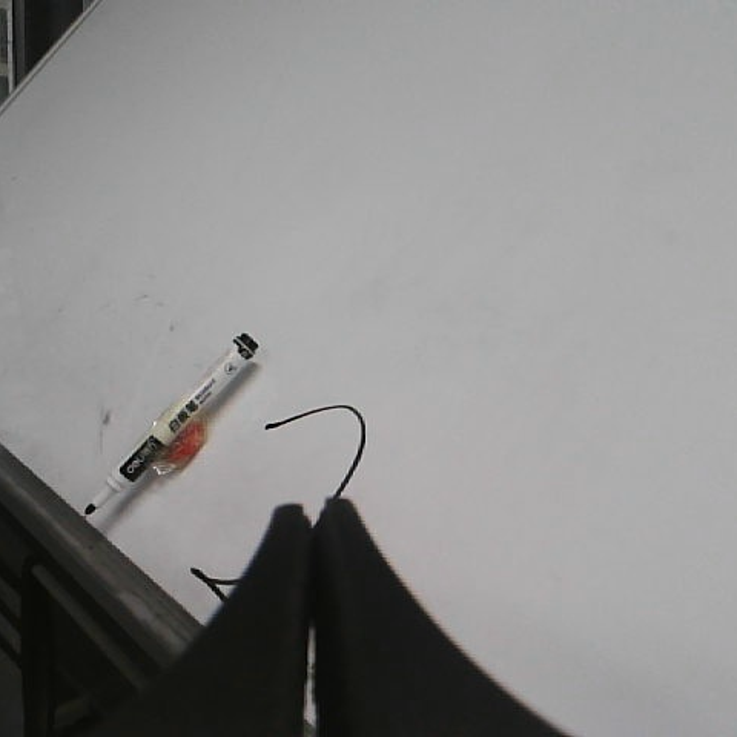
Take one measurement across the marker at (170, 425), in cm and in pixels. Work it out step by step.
Actual size: about 13.9 cm
Edge pixels: (87, 515), (251, 338)
Size in the image = sqrt((251 - 87)^2 + (515 - 338)^2) = 241 px
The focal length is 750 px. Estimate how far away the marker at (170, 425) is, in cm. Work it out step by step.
Depth = focal length * actual size / size in the image = 750 * 13.9 / 241 = 43.3 cm
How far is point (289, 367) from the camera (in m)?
0.439
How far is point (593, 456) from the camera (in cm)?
32.0
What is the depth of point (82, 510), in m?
0.463
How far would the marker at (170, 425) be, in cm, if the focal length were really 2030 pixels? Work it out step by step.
Depth = focal length * actual size / size in the image = 2030 * 13.9 / 241 = 117.1 cm
